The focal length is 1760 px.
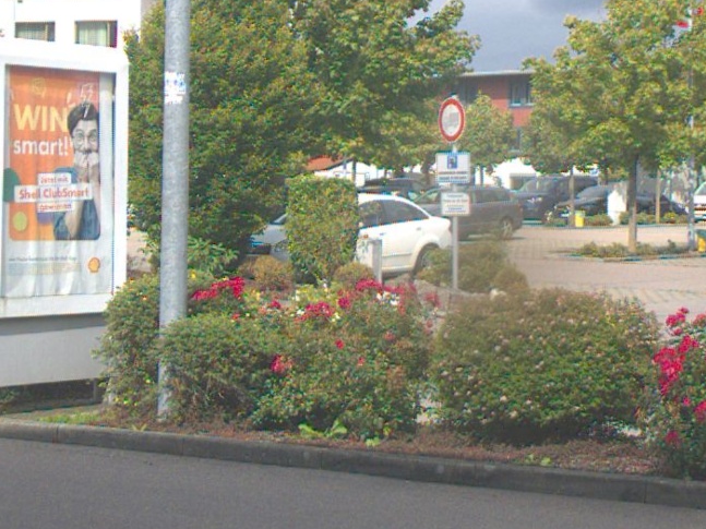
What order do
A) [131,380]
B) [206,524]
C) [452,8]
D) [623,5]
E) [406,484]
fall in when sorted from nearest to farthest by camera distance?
[206,524]
[406,484]
[131,380]
[452,8]
[623,5]

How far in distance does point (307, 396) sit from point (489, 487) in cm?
197

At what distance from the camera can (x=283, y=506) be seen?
9056 millimetres

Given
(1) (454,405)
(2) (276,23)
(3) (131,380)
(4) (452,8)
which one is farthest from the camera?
(4) (452,8)

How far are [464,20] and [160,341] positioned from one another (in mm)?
21283

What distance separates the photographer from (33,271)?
13188 millimetres

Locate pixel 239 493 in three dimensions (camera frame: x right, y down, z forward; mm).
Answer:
(-608, 1170, 9490)

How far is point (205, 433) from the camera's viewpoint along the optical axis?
445 inches

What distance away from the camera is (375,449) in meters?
10.4

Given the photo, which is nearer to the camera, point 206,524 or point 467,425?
point 206,524

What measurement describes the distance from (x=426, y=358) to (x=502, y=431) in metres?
0.84

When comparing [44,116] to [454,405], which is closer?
[454,405]

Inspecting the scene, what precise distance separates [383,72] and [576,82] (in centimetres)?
1033

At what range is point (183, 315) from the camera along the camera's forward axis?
12.0 meters

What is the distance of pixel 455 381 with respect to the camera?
34.8 ft

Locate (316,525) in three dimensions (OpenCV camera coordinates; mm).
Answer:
(-178, 1201, 8562)

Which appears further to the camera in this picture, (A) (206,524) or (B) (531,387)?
(B) (531,387)

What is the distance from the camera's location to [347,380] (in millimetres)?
11223

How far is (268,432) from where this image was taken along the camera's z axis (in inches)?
457

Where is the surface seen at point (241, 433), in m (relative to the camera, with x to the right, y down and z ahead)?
(-0.71, 1.02, 11.15)

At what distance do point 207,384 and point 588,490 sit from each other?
314cm

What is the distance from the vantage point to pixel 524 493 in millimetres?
9643

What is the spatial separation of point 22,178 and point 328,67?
17187 mm
